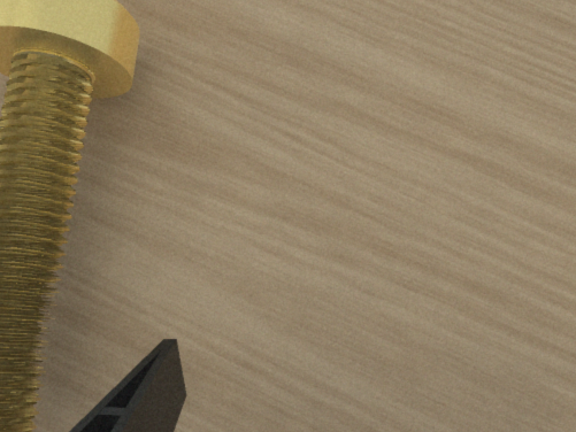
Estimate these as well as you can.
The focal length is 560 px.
Which is the more distant of the spot at pixel (265, 24) and the bolt at (29, 189)?
Answer:
the spot at pixel (265, 24)
How long would a straight line from the spot at pixel (443, 413) to the bolt at (29, 189) be, in cm?
Answer:
11.7 cm
Looking at this photo, what's the depth of the spot at pixel (5, 23), in cm?
Answer:
13.7 cm
What's the camera's distance to the spot at pixel (489, 113), in cm?
Answer:
15.7 cm
